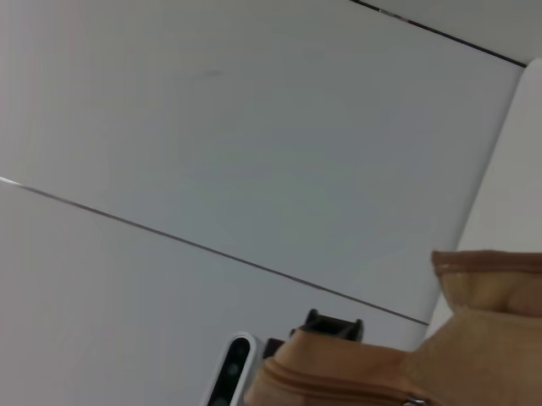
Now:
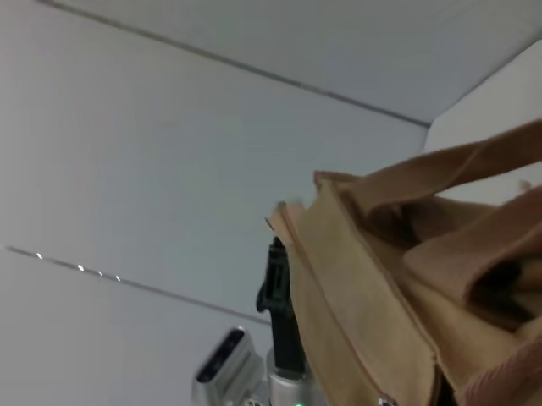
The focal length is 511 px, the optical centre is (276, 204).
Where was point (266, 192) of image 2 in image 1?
[322, 138]
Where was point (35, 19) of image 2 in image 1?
out of view
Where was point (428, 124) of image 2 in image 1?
[523, 65]
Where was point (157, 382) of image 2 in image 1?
[191, 344]
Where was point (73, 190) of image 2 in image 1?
[99, 125]
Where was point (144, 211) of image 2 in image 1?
[180, 153]
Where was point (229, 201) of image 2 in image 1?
[278, 147]
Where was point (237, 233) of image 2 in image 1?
[286, 185]
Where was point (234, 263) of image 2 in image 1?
[280, 219]
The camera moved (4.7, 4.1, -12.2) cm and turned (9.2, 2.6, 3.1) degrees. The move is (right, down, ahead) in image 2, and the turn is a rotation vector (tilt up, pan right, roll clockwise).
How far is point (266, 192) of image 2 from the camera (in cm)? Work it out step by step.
In image 1: (322, 138)
Lens distortion: small
With the camera's turn undone = (322, 138) rotated by (-9.2, -2.6, -3.1) degrees = (297, 219)
Disparity in x = 297 - 266 = 31 px
Pixels from centre = 297 - 276 = 21 px
Depth = (focal length * move right - pixels from centre * move ahead) / disparity = (511 * 4.7 - 21 * (-12.2)) / 31 = (2401.7 - (-256.2)) / 31 = 2657.9 / 31 = 85.7 cm
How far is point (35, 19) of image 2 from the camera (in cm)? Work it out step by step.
In image 1: out of view, so can't triangulate
Estimated depth ~ 87.2 cm
